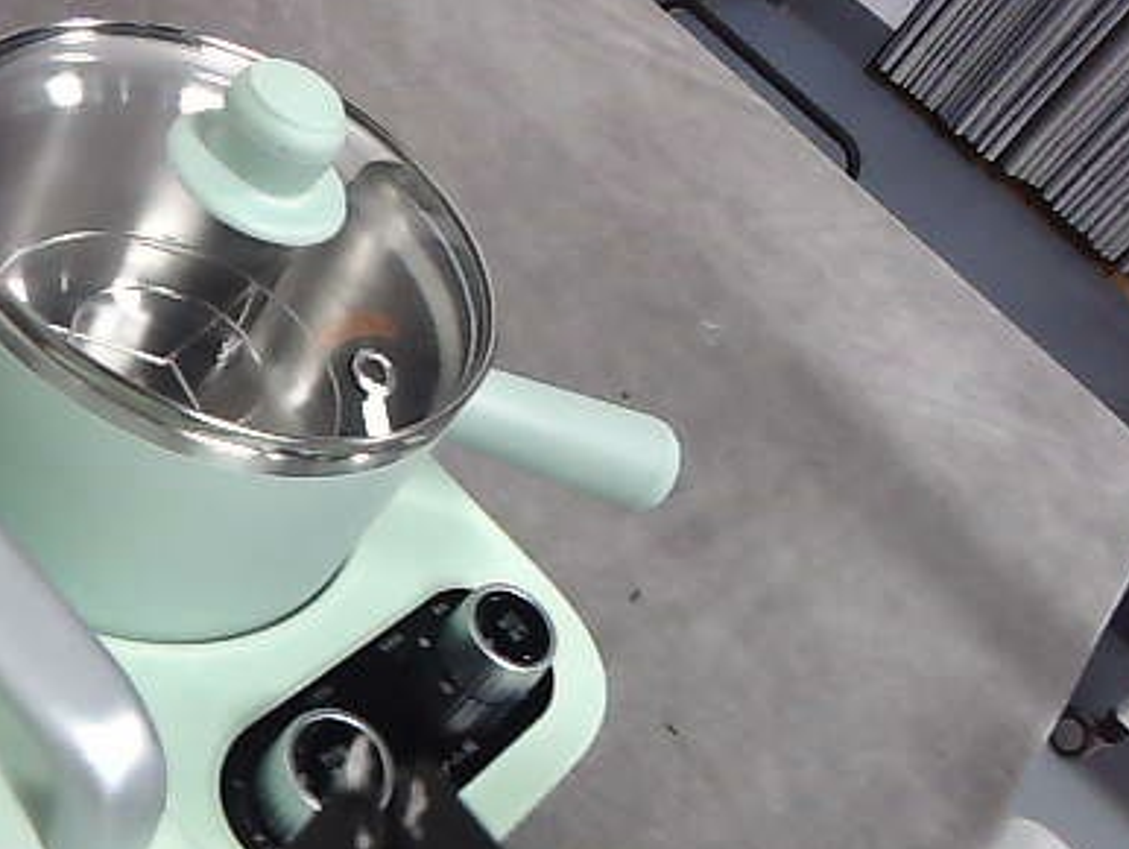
Tell me the width of the matt mint-green plastic-looking knob near [255, 159] in the real world.
Options: 0.028m | 0.042m

0.042m

How far from the camera would you say the matt mint-green plastic-looking knob near [255, 159] is?
Options: 0.702m | 0.069m | 0.150m | 0.325m

0.325m

